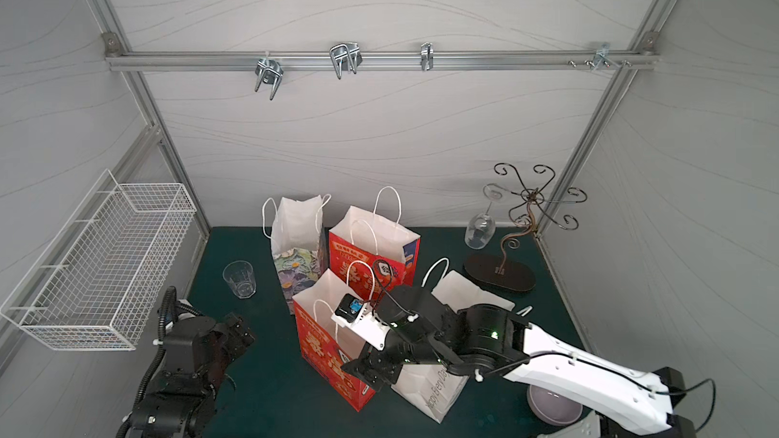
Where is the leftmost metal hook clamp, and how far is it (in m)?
(273, 70), 0.809 m
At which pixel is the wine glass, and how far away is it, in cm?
(480, 231), 94.5 cm
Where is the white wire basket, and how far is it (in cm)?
(99, 283), 69.7 cm
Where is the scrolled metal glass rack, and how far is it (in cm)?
(512, 275), 108.6 cm
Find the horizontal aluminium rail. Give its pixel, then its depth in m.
(115, 59), 0.781 m
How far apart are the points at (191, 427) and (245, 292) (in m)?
0.630
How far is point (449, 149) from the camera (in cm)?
105.9
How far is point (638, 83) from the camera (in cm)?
85.2
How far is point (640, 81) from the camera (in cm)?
85.0
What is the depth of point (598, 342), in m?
1.002
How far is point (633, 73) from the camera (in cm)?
84.9
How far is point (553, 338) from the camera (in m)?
0.431
